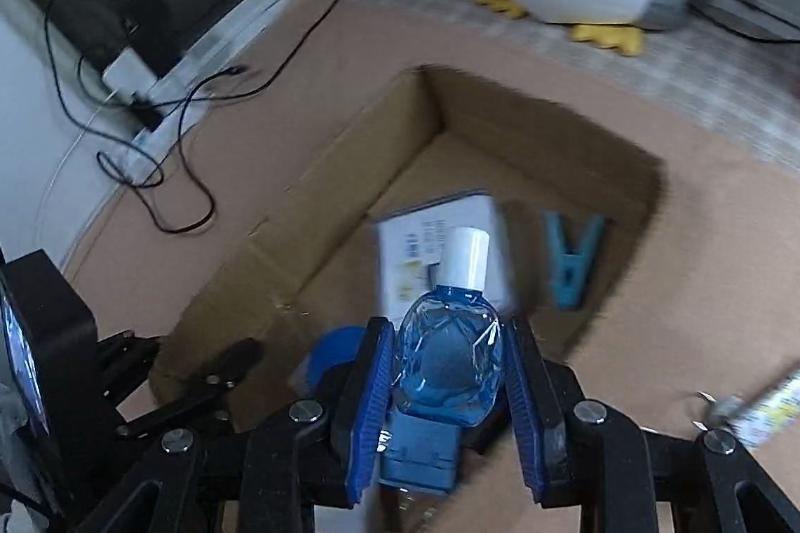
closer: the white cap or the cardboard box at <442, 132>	The white cap.
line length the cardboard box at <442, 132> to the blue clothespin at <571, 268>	0.14 metres.
